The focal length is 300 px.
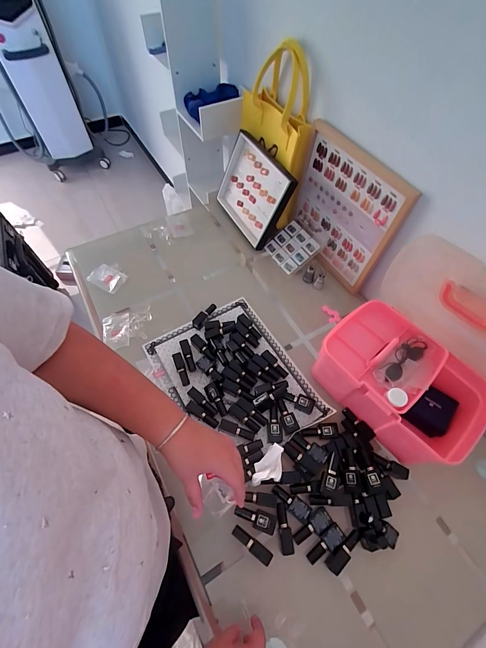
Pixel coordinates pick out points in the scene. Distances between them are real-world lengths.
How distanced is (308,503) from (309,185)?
76.2 centimetres

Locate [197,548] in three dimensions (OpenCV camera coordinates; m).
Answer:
(-0.080, 0.400, 0.525)

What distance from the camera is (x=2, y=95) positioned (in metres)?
1.916

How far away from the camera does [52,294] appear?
0.362m

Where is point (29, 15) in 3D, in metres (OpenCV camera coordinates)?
(-1.102, -1.593, 1.525)

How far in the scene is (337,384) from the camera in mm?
648

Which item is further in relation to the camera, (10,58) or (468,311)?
(10,58)

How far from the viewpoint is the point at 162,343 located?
0.739 meters

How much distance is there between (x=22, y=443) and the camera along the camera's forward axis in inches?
7.82

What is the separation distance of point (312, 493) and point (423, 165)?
92.9 cm

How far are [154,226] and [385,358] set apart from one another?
2.466 ft

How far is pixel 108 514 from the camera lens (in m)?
0.275

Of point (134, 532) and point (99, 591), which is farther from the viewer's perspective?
point (134, 532)

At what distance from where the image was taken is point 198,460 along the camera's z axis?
0.408 meters

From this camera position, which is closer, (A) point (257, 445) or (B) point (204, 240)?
(A) point (257, 445)

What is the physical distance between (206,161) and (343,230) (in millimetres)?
686

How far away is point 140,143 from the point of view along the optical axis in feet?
7.278

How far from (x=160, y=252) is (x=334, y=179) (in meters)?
0.544

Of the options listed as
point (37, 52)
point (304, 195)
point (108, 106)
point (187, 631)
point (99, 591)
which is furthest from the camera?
point (108, 106)

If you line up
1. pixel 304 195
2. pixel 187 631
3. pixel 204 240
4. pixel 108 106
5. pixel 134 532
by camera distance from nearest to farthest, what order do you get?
pixel 134 532
pixel 187 631
pixel 304 195
pixel 204 240
pixel 108 106

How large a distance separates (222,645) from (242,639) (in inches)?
1.50

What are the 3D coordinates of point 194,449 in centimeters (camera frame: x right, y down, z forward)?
(-6.8, 17.5, 41.2)

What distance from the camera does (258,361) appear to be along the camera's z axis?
0.694m
